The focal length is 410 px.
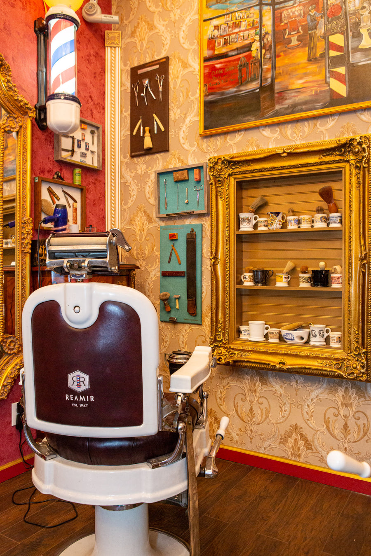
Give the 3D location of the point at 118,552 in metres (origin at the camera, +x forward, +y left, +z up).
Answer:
(1.61, 0.26, -1.06)

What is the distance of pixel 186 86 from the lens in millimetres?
2975

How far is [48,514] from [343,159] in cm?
245

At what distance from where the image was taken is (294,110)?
2.53 metres

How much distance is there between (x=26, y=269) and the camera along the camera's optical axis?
257cm

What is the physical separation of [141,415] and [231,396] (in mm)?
1657

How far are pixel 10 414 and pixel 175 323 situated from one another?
1.23 metres

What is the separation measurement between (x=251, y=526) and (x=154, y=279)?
174cm

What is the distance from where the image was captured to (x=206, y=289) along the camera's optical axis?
9.51 feet

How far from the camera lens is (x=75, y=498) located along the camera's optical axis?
4.28ft

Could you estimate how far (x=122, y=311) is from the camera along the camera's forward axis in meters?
1.24

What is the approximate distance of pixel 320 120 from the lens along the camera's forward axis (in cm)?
247

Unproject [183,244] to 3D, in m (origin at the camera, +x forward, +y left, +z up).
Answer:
(2.97, 0.01, 0.24)

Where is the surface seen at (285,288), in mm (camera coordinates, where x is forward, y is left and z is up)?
(2514, -608, -64)

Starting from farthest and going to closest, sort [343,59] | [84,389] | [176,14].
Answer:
[176,14]
[343,59]
[84,389]

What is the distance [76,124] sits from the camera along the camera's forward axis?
8.34ft

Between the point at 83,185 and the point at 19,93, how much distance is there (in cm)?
75

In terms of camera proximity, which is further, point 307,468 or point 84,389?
point 307,468

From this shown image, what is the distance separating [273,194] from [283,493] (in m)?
1.80

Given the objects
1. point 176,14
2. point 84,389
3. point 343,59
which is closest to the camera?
point 84,389

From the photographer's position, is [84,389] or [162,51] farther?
[162,51]

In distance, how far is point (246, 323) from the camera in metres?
2.79

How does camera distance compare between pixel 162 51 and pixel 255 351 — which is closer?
pixel 255 351
